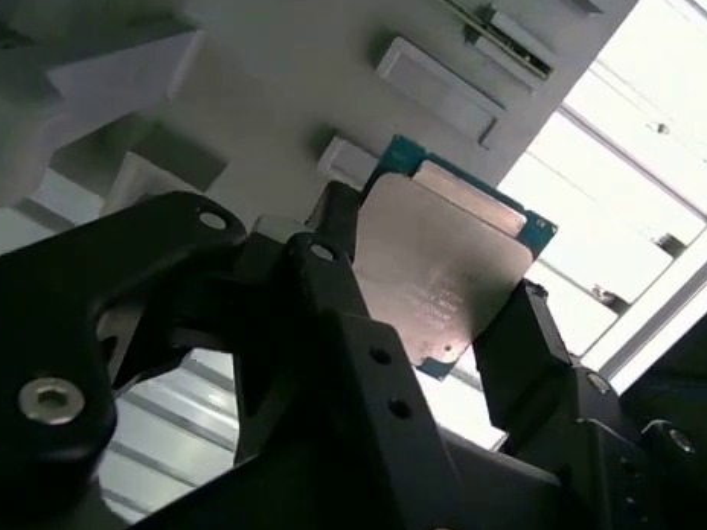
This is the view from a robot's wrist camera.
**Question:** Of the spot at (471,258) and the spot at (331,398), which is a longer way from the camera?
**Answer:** the spot at (471,258)

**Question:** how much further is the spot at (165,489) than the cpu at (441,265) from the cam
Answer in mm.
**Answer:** 232 mm

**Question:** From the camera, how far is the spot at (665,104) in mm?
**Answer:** 260 mm

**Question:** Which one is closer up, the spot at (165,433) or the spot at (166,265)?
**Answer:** the spot at (166,265)

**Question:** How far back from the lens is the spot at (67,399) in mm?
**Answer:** 64 mm

